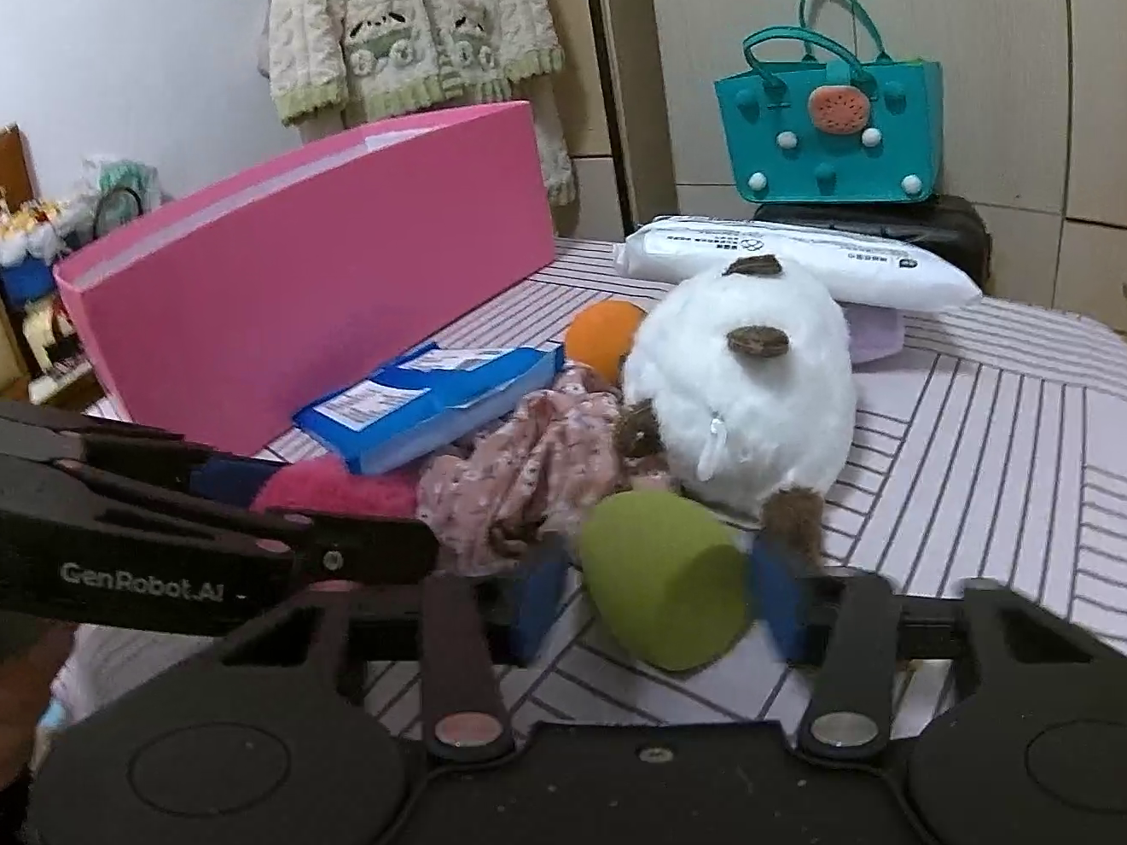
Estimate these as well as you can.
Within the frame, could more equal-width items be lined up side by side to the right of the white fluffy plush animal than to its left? No.
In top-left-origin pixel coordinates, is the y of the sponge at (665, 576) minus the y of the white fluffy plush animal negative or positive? Positive.
